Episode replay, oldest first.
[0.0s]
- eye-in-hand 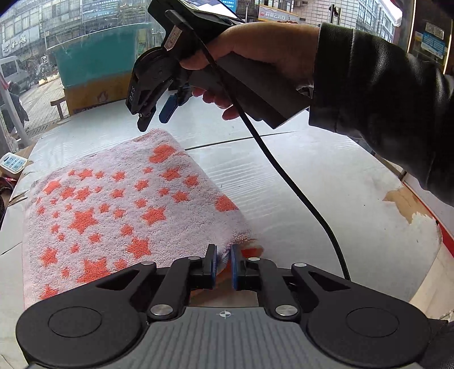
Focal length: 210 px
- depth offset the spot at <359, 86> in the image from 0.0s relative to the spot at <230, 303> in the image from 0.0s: -5.2 centimetres
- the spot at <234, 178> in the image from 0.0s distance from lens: 27.5 centimetres
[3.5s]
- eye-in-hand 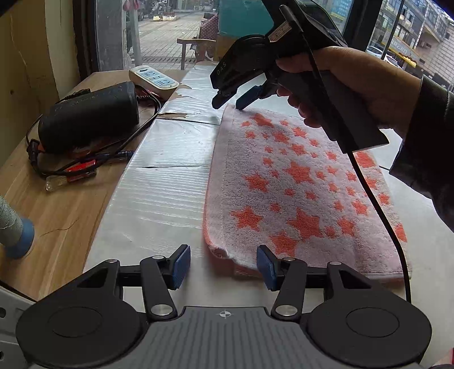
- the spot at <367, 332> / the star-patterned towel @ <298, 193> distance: 18.6 centimetres
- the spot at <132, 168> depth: 21.8 centimetres
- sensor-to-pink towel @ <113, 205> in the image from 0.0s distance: 22.7 centimetres
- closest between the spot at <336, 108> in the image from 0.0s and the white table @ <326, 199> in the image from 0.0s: The spot at <336, 108> in the image from 0.0s
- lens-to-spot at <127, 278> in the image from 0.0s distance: 8.2 centimetres
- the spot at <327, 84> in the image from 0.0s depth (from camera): 12.4 centimetres
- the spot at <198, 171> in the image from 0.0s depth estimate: 26.7 centimetres
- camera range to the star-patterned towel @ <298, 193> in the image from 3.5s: 21.9 centimetres
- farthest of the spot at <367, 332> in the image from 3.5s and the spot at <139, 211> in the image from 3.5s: The spot at <139, 211> in the image from 3.5s
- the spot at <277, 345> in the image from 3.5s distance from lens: 4.4 centimetres
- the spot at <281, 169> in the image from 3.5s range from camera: 23.6 centimetres
